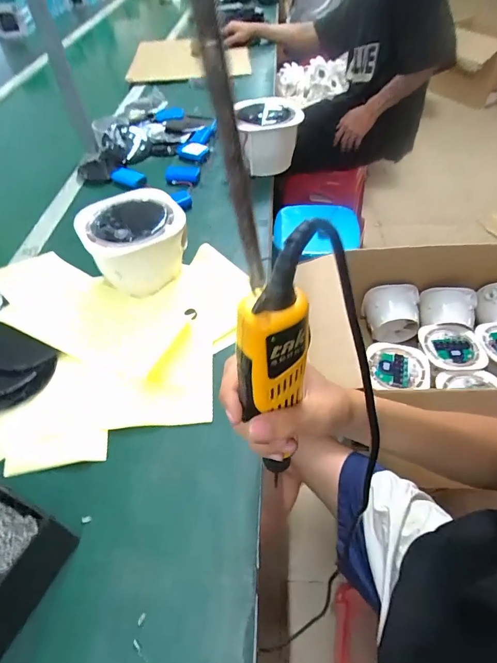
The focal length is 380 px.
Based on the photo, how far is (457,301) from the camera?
0.981m

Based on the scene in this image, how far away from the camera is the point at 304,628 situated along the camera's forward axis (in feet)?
2.623

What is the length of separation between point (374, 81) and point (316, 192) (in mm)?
405

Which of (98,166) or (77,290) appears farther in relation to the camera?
(98,166)

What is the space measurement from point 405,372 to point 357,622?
539mm

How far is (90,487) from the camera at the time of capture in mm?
390

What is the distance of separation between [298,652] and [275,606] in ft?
0.285

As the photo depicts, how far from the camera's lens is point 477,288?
3.241 ft

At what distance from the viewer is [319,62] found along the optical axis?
6.284 ft

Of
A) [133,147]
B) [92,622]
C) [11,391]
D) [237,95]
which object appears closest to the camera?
[92,622]

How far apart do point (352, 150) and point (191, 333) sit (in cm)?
113.3

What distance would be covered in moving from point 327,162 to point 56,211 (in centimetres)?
95.0

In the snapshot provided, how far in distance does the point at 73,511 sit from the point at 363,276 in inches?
33.00

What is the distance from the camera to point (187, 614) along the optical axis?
32.9 cm

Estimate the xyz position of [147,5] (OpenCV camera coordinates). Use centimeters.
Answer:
(-44.8, -144.5, 169.8)

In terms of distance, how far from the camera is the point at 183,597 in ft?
1.106

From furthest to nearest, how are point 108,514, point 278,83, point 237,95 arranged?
1. point 278,83
2. point 237,95
3. point 108,514

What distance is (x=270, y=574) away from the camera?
2.805 ft

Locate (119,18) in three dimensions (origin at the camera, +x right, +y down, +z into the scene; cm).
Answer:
(-59.3, -143.9, 176.1)

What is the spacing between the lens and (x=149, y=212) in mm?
550

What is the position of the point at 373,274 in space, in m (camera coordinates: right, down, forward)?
(0.323, -0.146, 0.989)

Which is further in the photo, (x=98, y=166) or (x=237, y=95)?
(x=237, y=95)

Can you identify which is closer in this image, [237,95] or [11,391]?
[11,391]
